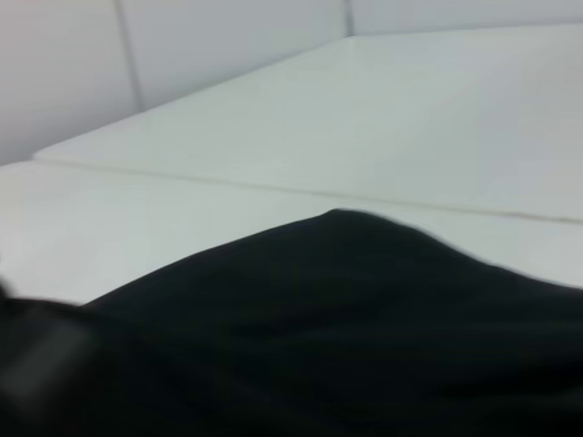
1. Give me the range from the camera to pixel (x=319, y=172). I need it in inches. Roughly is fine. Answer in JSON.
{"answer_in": 25}
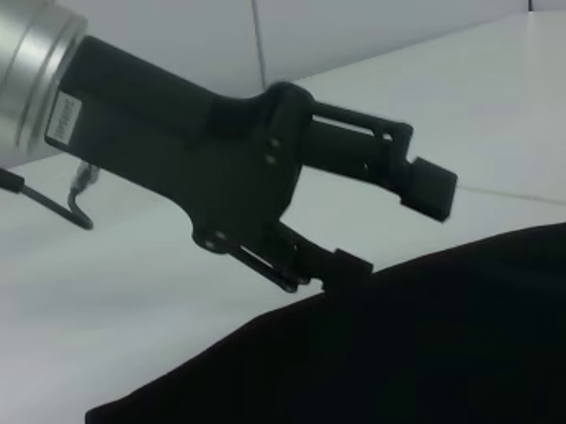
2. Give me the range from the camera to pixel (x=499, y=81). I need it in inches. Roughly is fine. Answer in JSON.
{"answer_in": 35}
